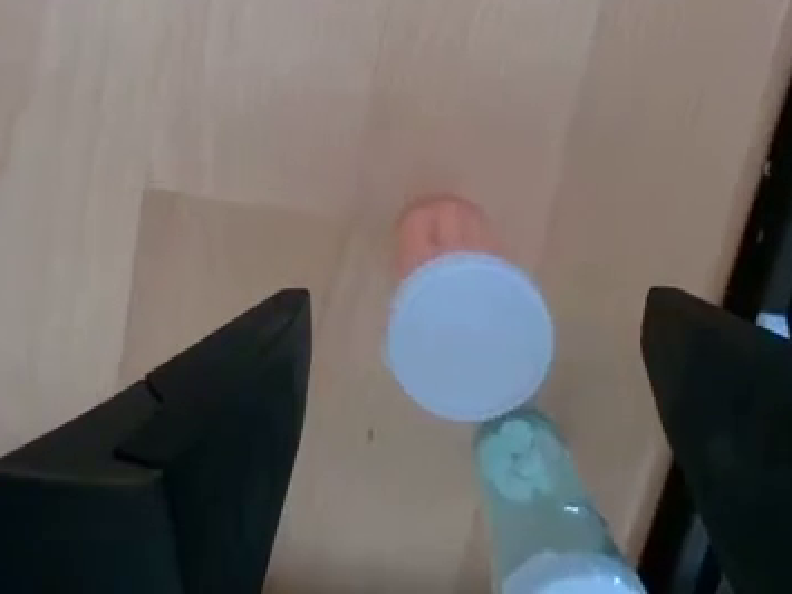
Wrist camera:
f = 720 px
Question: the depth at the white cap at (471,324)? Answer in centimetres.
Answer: 10.9 centimetres.

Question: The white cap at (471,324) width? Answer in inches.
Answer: 1.0 inches.

